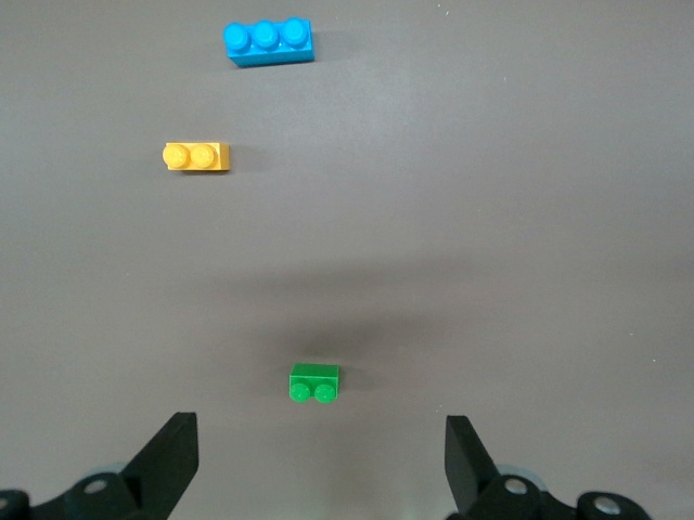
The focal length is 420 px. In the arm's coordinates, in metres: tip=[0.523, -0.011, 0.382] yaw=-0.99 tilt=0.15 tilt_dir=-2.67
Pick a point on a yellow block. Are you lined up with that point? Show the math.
Yellow block: at (197, 158)
Spot straight below the gripper: (346, 243)
Error right in the picture: about -0.165 m
Error up in the picture: about 0.109 m
Picture right, in the arm's axes = (cos(yaw), sin(yaw)) = (cos(-0.99), sin(-0.99)) = (0.549, -0.836)
Picture up, in the arm's axes = (-sin(yaw), cos(yaw)) = (0.836, 0.549)
Move = error right * picture right + error up * picture up = -0.165 * (0.549, -0.836) + 0.109 * (0.836, 0.549) = (0.001, 0.198) m
Goal = tip + move = (0.523, -0.011) + (0.001, 0.198) = (0.524, 0.187) m
Length of the move = sqrt(0.001^2 + 0.198^2) = 0.198 m
Lined up (within 0.02 m)? 0.198 >= 0.02, so no
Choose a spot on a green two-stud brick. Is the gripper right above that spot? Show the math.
Green two-stud brick: at (315, 382)
Spot straight below the gripper: (346, 243)
Error right in the picture: about -0.044 m
Error up in the picture: about -0.173 m
Picture right, in the arm's axes = (cos(yaw), sin(yaw)) = (cos(-0.99), sin(-0.99)) = (0.549, -0.836)
Picture up, in the arm's axes = (-sin(yaw), cos(yaw)) = (0.836, 0.549)
Move = error right * picture right + error up * picture up = -0.044 * (0.549, -0.836) + (-0.173) * (0.836, 0.549) = (-0.169, -0.058) m
Goal = tip + move = (0.523, -0.011) + (-0.169, -0.058) = (0.354, -0.069) m
Length of the move = sqrt((-0.169)^2 + (-0.058)^2) = 0.179 m
Lined up (within 0.02 m)? 0.179 >= 0.02, so no
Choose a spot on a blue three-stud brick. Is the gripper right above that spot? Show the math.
Blue three-stud brick: at (269, 41)
Spot straight below the gripper: (346, 243)
Error right in the picture: about -0.076 m
Error up in the picture: about 0.228 m
Picture right, in the arm's axes = (cos(yaw), sin(yaw)) = (cos(-0.99), sin(-0.99)) = (0.549, -0.836)
Picture up, in the arm's axes = (-sin(yaw), cos(yaw)) = (0.836, 0.549)
Move = error right * picture right + error up * picture up = -0.076 * (0.549, -0.836) + 0.228 * (0.836, 0.549) = (0.149, 0.189) m
Goal = tip + move = (0.523, -0.011) + (0.149, 0.189) = (0.672, 0.178) m
Length of the move = sqrt(0.149^2 + 0.189^2) = 0.241 m
Lined up (within 0.02 m)? 0.241 >= 0.02, so no
